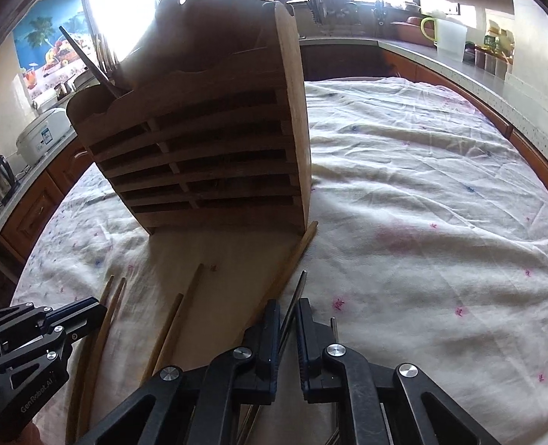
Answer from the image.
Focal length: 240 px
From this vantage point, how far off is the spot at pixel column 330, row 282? 131 mm
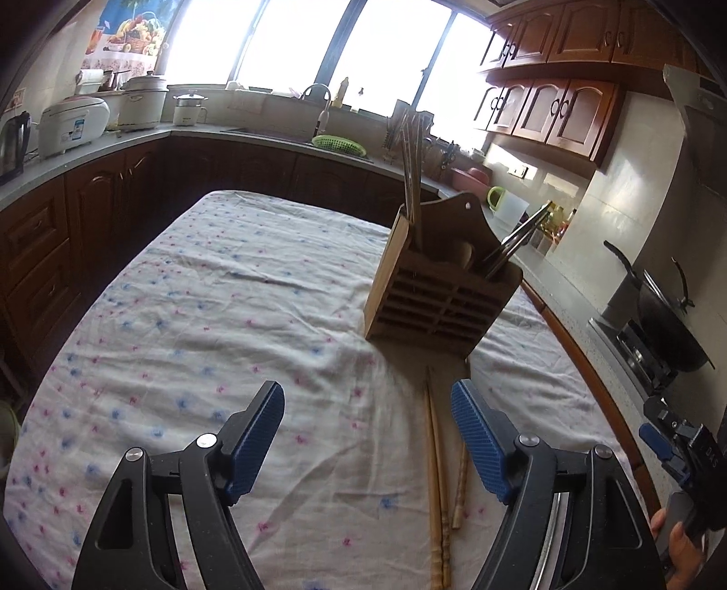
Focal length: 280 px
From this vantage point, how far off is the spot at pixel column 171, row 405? 172 mm
